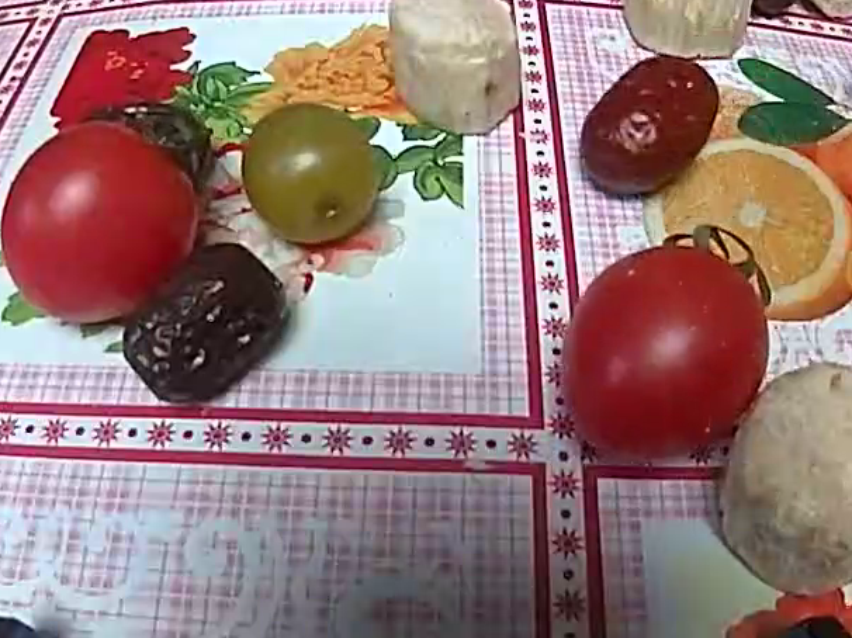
<question>If I put my fingers on the left side of the wrinkled red date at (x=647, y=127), from the camera's view, are they between the wrinkled red date and the red tomato at (x=101, y=215)?</question>
<answer>yes</answer>
<question>Which side of the photo is the wrinkled red date on, right or left?</question>
<answer>right</answer>
<question>Starting at the middle of the photo, does the path to the red tomato at (x=101, y=215) head towards or away from the right border?</question>
<answer>away from</answer>
